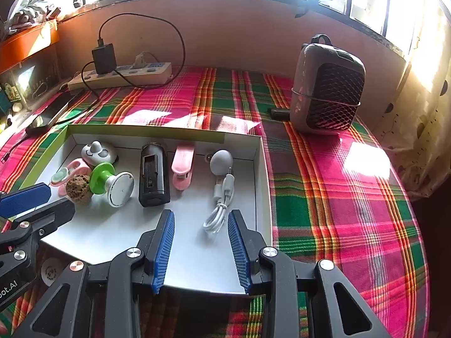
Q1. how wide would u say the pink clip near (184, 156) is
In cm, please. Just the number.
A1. 1.8

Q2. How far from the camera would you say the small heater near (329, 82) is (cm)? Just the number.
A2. 18.5

